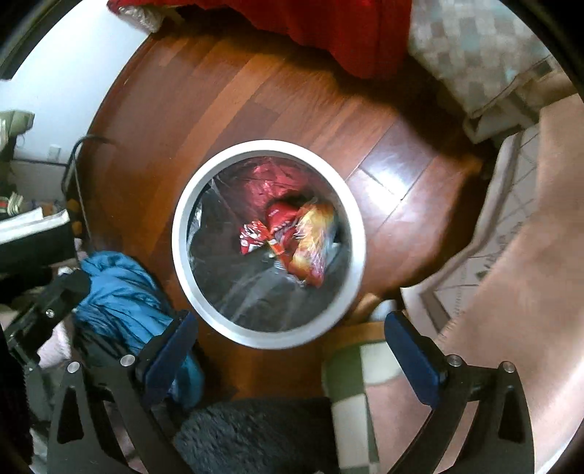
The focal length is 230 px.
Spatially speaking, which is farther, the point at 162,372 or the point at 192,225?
the point at 192,225

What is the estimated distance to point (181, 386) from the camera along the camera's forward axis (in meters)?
0.464

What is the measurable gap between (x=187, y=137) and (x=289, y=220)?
1.524 ft

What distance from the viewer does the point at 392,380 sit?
177 mm

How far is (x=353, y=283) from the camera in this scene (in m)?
0.217

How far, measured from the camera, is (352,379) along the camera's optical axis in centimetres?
20.9

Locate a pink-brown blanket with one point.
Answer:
[529,274]

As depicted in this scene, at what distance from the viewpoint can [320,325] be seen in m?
0.230

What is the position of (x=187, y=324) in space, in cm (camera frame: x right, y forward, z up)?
(-5.1, 10.0, -3.9)

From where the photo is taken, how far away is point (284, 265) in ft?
1.297

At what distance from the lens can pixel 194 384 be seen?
0.494m

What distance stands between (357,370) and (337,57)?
1.910ft

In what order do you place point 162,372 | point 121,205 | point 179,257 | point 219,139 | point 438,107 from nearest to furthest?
point 162,372 → point 179,257 → point 438,107 → point 219,139 → point 121,205

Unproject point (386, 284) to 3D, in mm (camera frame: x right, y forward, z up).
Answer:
(210, 454, -81)

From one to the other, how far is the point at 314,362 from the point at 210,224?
1.368ft

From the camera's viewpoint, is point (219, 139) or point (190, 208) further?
point (219, 139)

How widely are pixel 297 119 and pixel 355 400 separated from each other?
56.1 centimetres

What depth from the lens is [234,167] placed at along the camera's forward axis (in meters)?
0.270

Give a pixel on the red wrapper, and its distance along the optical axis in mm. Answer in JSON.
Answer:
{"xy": [279, 219], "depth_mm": 430}
